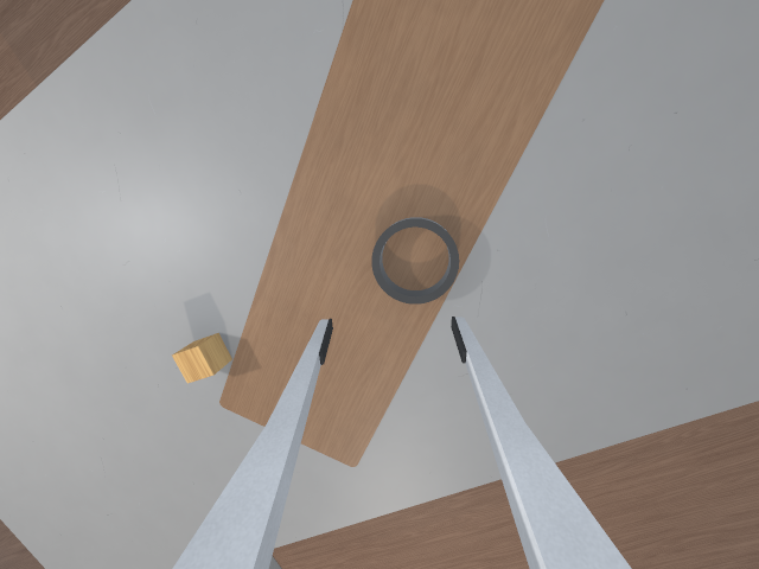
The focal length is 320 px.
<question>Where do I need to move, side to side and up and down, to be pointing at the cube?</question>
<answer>left 22.5 cm, down 18.3 cm</answer>
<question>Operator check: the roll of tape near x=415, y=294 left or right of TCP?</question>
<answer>right</answer>
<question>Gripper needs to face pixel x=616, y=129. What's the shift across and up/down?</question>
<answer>right 22.0 cm, up 6.7 cm</answer>
